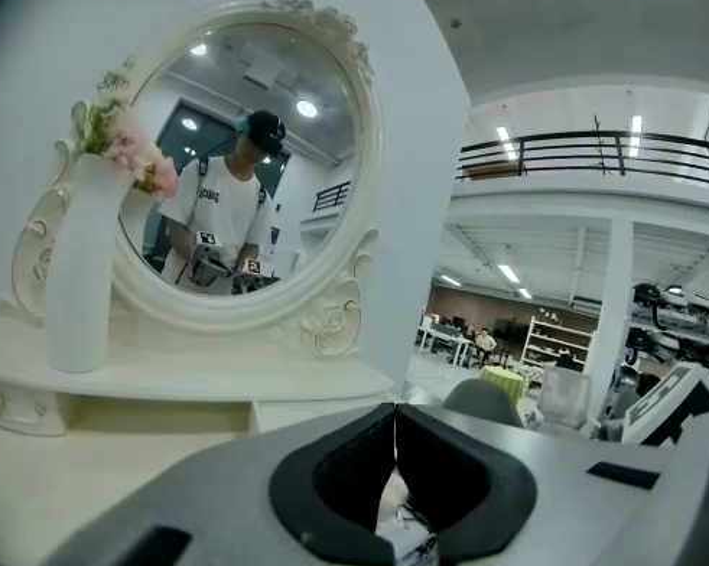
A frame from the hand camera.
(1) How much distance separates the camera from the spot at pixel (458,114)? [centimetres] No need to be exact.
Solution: Roughly 71 centimetres.
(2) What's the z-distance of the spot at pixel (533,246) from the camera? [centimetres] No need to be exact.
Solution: Roughly 268 centimetres.
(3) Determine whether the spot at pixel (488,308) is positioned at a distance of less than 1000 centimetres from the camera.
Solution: Yes.
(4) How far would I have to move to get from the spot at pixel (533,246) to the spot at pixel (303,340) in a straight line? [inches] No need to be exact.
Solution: Roughly 146 inches.
